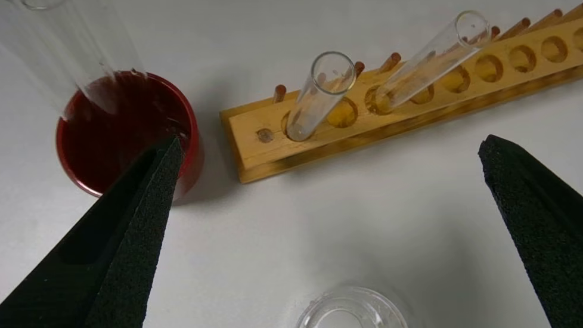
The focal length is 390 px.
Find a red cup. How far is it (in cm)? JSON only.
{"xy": [104, 139], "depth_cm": 25.9}
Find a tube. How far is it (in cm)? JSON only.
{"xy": [461, 38], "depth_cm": 17.7}
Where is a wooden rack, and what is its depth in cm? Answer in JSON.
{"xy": [546, 53], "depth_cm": 30.3}
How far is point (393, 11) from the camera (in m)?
0.38
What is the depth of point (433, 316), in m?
0.32
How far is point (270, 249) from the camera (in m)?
0.32
